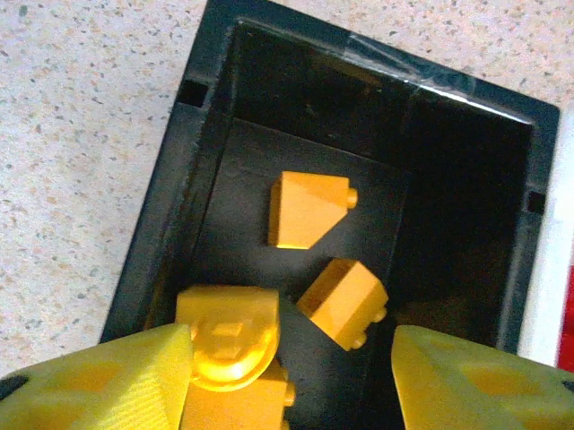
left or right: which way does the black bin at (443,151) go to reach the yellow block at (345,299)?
left
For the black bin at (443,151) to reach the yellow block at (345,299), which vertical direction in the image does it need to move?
down
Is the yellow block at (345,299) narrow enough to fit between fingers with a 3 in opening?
yep
